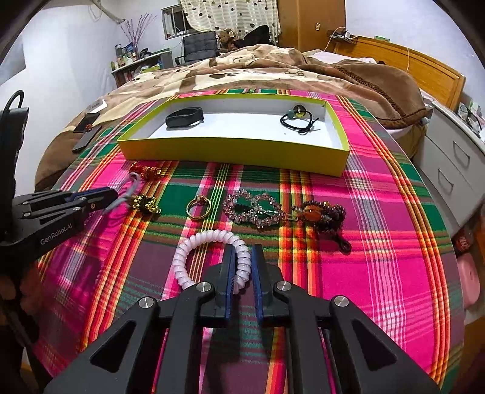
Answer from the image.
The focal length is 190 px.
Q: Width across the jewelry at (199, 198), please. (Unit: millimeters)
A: I'd put it at 24 millimetres.
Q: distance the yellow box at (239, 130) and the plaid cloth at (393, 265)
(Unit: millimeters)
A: It's about 238 millimetres.
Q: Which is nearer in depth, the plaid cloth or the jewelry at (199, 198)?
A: Going with the plaid cloth.
